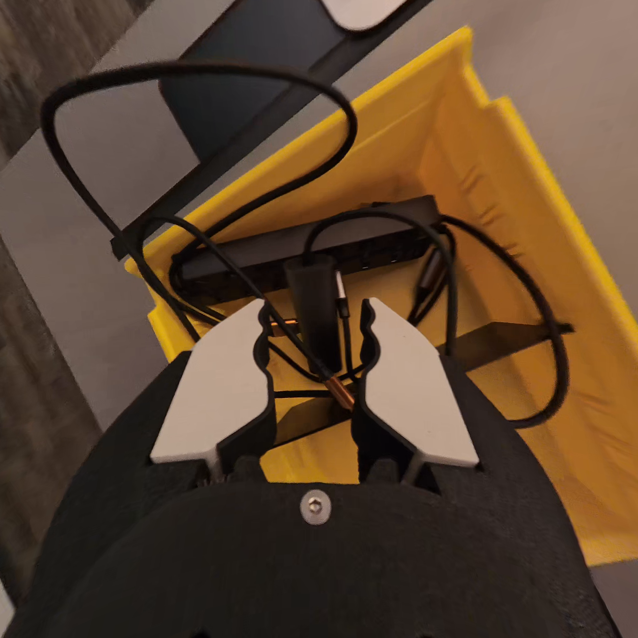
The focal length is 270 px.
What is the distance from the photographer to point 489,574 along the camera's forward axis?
0.042 m

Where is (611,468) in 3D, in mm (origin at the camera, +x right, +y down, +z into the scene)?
(172, 88, 158)

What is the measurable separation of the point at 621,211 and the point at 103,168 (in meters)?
0.461

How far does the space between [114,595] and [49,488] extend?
2134 millimetres

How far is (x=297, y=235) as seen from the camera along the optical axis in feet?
0.544

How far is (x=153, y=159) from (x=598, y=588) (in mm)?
539

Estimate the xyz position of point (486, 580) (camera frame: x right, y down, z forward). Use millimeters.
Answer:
(26, 40, 41)

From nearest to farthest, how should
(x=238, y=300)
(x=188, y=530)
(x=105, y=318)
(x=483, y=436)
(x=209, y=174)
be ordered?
1. (x=188, y=530)
2. (x=483, y=436)
3. (x=238, y=300)
4. (x=209, y=174)
5. (x=105, y=318)

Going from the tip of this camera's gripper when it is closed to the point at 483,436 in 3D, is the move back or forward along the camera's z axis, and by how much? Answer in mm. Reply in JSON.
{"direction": "back", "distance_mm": 78}

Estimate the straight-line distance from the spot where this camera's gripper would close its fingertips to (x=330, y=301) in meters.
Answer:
0.028

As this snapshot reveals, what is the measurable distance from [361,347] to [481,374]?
9.7cm

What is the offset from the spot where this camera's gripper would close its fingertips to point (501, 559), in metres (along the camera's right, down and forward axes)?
(0.031, 0.047, -0.101)

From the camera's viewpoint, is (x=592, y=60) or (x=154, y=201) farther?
(x=154, y=201)

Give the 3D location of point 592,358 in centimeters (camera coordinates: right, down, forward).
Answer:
(13.4, 1.9, 13.1)

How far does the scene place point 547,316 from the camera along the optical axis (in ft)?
0.439

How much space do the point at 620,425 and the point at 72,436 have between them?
1.916 m

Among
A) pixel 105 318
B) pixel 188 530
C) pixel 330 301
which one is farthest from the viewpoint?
pixel 105 318

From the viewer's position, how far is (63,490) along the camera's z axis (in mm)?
1389

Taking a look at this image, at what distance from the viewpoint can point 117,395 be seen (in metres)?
0.304

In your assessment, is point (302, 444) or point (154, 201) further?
point (154, 201)

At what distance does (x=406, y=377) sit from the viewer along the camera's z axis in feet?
0.272

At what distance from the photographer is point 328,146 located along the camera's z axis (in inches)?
5.52

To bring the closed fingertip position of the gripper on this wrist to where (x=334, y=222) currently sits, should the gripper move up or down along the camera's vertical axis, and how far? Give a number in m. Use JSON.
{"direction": "up", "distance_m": 0.044}

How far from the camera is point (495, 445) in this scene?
0.065 meters

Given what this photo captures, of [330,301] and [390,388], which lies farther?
[330,301]

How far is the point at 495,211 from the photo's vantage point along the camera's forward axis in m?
0.146
